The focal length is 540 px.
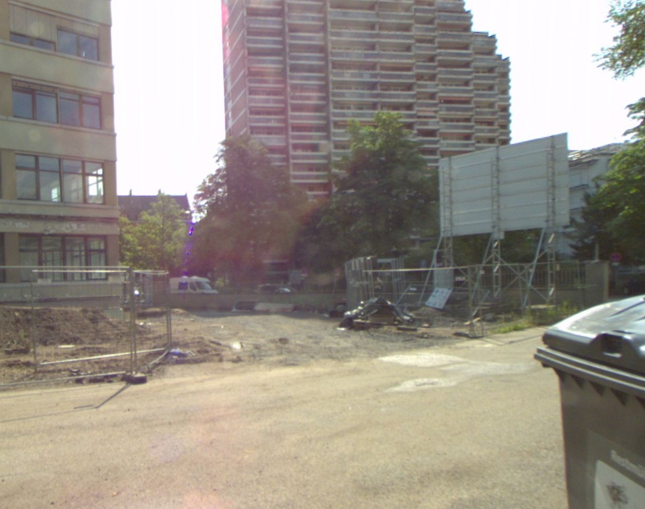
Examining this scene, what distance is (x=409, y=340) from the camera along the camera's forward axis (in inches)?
664

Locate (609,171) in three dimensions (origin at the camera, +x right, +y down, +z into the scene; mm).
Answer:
(23483, -6772, 55685)

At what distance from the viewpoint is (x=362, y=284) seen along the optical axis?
70.8 ft

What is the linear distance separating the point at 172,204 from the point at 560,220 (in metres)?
34.0

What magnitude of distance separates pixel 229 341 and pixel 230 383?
7.96 metres

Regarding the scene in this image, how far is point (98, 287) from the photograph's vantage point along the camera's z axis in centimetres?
2791

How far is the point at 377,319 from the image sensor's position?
18.4 m

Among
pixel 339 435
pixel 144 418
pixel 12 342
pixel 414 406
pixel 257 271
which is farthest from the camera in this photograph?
pixel 257 271

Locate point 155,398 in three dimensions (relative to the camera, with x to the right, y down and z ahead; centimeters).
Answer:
(-253, 218, 775)

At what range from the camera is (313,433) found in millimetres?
6229

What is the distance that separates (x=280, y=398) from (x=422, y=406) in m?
1.98

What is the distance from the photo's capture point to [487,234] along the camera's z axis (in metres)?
25.1

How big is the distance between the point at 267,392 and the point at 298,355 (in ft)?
17.1

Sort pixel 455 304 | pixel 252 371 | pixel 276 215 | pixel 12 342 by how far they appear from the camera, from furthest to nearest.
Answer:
pixel 276 215 → pixel 455 304 → pixel 12 342 → pixel 252 371

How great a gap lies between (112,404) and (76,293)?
72.0 ft

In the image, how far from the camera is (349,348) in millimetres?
15720

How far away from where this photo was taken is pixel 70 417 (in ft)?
21.7

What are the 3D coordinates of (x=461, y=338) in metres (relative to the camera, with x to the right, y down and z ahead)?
(3.93, 2.61, 17.79)

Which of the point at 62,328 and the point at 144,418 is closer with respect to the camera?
the point at 144,418

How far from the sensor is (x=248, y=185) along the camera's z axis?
4076 cm

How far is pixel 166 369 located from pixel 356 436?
5.72 metres

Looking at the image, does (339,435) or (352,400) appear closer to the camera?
(339,435)

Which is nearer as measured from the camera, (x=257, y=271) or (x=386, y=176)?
(x=386, y=176)
